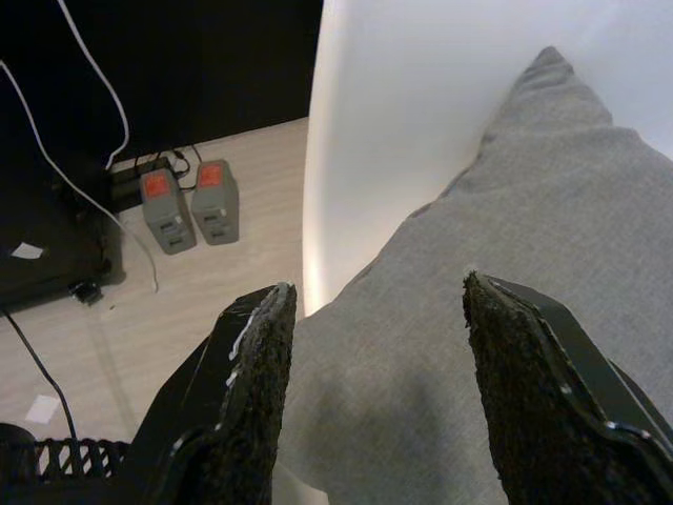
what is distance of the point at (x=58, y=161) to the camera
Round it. 73 centimetres
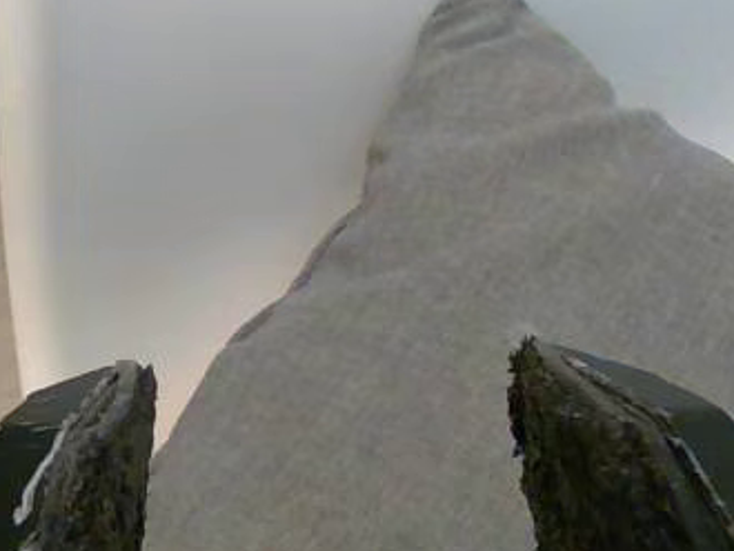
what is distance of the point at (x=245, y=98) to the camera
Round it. 36 centimetres
